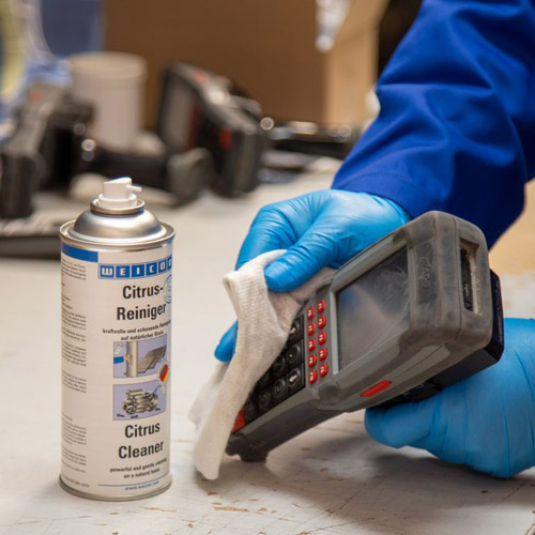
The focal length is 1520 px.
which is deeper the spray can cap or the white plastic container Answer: The white plastic container.
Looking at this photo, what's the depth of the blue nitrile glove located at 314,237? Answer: 97.8 centimetres.
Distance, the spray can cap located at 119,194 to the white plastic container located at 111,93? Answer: 84.3 centimetres.
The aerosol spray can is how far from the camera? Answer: 87.4 centimetres.
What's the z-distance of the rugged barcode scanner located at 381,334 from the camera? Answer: 85.2 centimetres.
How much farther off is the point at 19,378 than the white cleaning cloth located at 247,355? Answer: 17.7 centimetres.
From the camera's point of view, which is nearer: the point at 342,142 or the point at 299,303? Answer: The point at 299,303.
